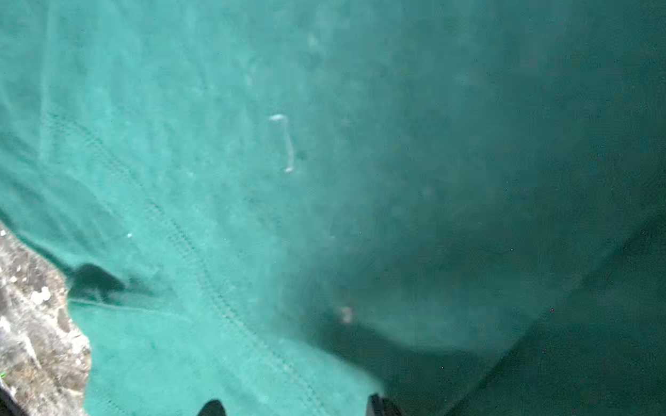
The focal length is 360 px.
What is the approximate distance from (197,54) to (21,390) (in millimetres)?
358

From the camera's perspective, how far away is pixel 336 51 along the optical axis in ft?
0.284

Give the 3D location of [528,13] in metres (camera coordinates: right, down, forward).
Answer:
(0.036, -0.034, 0.071)

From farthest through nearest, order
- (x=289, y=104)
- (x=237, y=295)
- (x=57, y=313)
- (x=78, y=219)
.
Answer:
(x=57, y=313)
(x=78, y=219)
(x=237, y=295)
(x=289, y=104)

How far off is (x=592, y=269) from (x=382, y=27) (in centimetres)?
6.3

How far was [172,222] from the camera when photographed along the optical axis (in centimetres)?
13.0

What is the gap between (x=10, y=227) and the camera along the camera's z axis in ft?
0.675

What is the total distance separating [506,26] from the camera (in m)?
0.073

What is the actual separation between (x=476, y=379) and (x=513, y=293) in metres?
0.024

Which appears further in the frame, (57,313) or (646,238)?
(57,313)

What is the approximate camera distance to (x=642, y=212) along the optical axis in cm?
7.2

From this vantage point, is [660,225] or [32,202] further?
[32,202]

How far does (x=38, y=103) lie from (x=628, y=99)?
20.4 centimetres

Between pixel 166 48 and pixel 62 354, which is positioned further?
pixel 62 354

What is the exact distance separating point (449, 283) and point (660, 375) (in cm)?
4.0

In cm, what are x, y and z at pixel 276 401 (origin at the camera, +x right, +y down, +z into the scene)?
(-2.2, 6.7, 13.3)

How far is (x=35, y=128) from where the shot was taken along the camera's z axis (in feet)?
0.517

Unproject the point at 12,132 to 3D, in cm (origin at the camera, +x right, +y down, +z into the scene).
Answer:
(-16.9, -3.7, 17.1)

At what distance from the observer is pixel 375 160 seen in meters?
0.090

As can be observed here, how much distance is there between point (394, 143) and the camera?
0.287 feet

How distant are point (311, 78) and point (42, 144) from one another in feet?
0.482

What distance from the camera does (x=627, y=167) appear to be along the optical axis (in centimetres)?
7.1

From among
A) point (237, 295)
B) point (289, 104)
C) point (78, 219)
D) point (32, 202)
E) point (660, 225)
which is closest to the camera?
point (660, 225)
